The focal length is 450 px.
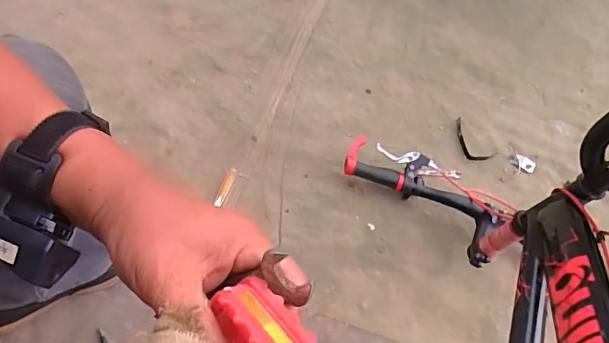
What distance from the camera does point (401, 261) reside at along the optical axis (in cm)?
85.5

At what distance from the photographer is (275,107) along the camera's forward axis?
0.95 metres

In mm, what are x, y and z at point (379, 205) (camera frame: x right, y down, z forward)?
(145, 66, 890)

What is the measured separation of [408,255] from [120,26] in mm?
808

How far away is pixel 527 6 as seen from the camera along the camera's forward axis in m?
1.16

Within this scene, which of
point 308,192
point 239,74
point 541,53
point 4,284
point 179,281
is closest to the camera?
point 179,281

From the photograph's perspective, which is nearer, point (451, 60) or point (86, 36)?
point (86, 36)

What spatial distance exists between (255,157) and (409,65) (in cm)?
41.3

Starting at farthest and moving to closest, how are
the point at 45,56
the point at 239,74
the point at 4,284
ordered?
1. the point at 239,74
2. the point at 4,284
3. the point at 45,56

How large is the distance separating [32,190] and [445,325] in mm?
720

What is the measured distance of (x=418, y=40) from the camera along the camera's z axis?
1128 mm

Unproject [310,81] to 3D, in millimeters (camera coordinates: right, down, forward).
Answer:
(13, -199, 1000)

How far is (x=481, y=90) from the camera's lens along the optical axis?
1.02m

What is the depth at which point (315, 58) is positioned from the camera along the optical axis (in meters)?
1.04

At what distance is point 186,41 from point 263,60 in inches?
7.13

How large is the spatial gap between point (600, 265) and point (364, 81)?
643 millimetres

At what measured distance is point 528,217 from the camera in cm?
67.9

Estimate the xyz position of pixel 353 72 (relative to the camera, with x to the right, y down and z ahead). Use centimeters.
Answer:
(11.1, -22.4, 102.2)

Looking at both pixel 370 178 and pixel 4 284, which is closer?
pixel 4 284

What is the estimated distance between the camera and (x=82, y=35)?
0.96m

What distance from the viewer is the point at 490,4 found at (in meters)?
1.13

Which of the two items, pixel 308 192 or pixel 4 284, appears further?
pixel 308 192

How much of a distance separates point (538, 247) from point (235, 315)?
0.53m
